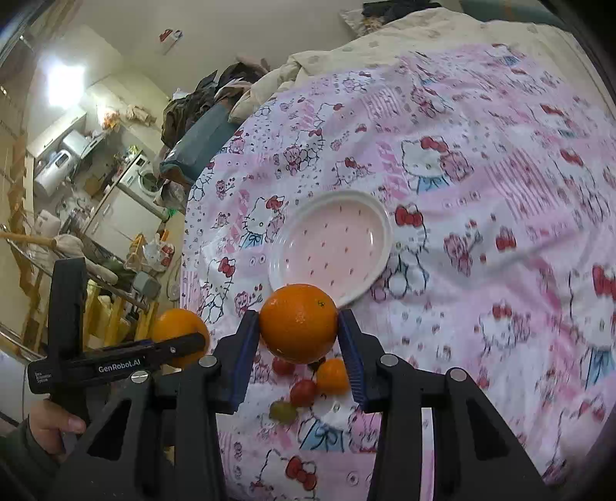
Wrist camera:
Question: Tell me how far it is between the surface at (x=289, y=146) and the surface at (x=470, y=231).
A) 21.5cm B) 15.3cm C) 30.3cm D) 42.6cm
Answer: D

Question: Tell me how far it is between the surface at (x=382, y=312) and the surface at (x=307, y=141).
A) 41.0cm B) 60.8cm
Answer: A

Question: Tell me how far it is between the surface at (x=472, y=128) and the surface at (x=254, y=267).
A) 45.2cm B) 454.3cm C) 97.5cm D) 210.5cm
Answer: A

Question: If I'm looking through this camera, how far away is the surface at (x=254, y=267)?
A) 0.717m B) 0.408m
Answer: B

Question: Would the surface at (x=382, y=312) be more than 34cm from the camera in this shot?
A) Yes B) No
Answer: B

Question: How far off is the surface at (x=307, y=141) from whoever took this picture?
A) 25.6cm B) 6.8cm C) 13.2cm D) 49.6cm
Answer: D

